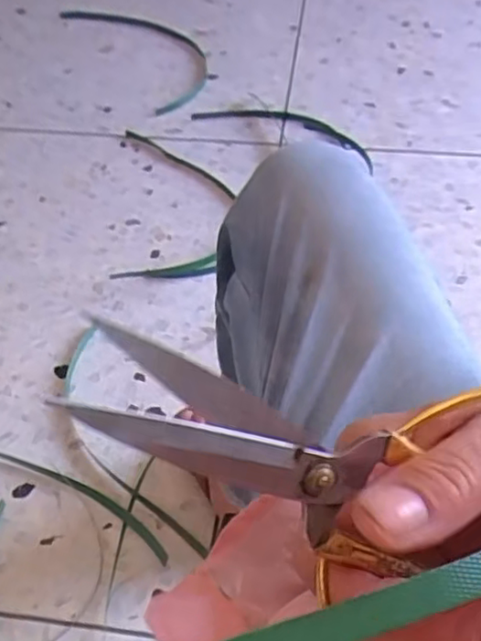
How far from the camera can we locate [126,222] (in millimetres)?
1177

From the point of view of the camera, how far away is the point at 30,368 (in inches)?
38.36

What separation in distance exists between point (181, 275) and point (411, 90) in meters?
0.676

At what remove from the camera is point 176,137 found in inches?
52.52

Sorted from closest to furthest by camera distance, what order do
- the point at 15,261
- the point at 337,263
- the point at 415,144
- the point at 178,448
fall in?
1. the point at 178,448
2. the point at 337,263
3. the point at 15,261
4. the point at 415,144

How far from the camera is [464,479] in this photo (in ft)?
0.565

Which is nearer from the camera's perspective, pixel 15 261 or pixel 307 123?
pixel 15 261

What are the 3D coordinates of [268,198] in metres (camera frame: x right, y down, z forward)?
(0.020, -0.086, 0.492)

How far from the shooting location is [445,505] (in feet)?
0.544

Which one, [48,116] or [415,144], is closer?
[415,144]

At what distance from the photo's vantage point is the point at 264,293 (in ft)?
1.500

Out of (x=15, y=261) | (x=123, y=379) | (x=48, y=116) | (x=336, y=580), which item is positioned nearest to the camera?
(x=336, y=580)

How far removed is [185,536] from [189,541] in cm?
1.0

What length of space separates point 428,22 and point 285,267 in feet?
4.330

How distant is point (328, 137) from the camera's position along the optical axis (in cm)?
129.9

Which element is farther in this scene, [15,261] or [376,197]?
[15,261]

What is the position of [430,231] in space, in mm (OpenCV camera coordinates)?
(319, -144, 1123)

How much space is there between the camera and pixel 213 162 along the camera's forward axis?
1.263 meters

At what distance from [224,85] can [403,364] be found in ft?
3.915

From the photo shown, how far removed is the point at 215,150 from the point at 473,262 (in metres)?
0.527

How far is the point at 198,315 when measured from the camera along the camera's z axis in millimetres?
1013

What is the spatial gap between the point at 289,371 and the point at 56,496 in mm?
520

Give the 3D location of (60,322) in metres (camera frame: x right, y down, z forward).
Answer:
(-0.283, 0.006, 1.034)
